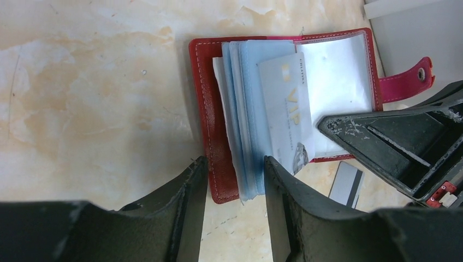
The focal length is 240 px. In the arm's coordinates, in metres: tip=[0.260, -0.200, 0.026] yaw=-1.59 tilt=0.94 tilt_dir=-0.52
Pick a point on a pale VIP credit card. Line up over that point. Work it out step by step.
Pale VIP credit card: at (283, 80)
Spot straight below the gripper: (235, 161)
Error right in the image: about 0.033 m
Error up in the image: about 0.052 m
Image right, in the arm's axes = (cos(yaw), sin(yaw)) = (cos(-1.59), sin(-1.59)) = (-0.019, -1.000)
Image up, in the arm's axes = (-sin(yaw), cos(yaw)) = (1.000, -0.019)
Move = error right * image right + error up * image up = 0.033 * (-0.019, -1.000) + 0.052 * (1.000, -0.019) = (0.051, -0.034) m
Target = tip + move = (0.260, -0.200) + (0.051, -0.034) = (0.311, -0.234) m
Distance to move = sqrt(0.051^2 + (-0.034)^2) = 0.061 m
Lined up already (within 0.02 m)? 0.061 >= 0.02, so no
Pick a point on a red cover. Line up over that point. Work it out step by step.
Red cover: at (205, 46)
Spot straight below the gripper: (235, 161)
Error right in the image: about -0.017 m
Error up in the image: about 0.070 m
Image right, in the arm's axes = (cos(yaw), sin(yaw)) = (cos(-1.59), sin(-1.59)) = (-0.019, -1.000)
Image up, in the arm's axes = (-sin(yaw), cos(yaw)) = (1.000, -0.019)
Move = error right * image right + error up * image up = -0.017 * (-0.019, -1.000) + 0.070 * (1.000, -0.019) = (0.070, 0.016) m
Target = tip + move = (0.260, -0.200) + (0.070, 0.016) = (0.330, -0.184) m
Distance to move = sqrt(0.070^2 + 0.016^2) = 0.072 m
Lined up already (within 0.02 m)? 0.072 >= 0.02, so no
